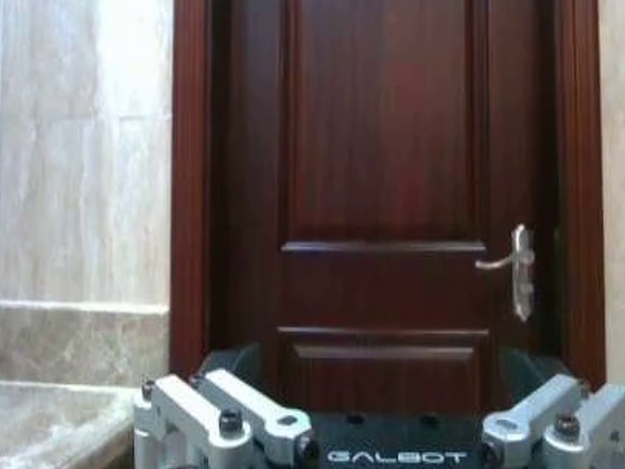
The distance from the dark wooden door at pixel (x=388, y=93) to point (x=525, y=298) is 17.4 inches.
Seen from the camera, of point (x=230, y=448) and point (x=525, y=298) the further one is point (x=525, y=298).
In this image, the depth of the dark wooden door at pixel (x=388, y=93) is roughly 43.2 inches.
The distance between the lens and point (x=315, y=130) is 44.2 inches.
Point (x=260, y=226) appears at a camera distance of 44.9 inches.
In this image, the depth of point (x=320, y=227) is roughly 44.1 inches.
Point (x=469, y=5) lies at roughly 42.0 inches from the camera.
